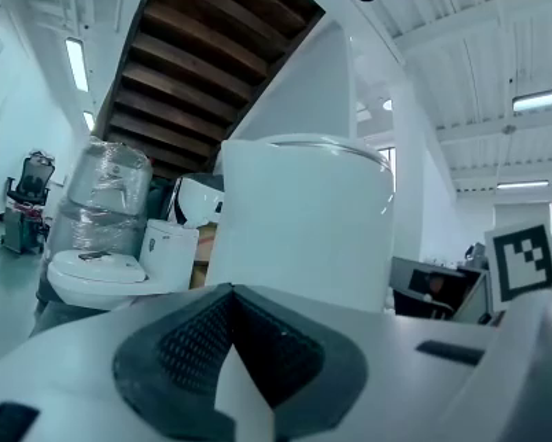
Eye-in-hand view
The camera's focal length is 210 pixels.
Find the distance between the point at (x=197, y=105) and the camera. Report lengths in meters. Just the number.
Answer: 1.666
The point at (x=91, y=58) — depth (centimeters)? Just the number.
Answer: 158.5
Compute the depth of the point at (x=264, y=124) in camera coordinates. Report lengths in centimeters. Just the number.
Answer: 185.6
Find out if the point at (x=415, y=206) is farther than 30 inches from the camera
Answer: yes
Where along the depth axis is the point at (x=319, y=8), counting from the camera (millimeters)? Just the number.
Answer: 1177
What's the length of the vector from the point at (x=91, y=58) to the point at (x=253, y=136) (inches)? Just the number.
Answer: 106.7
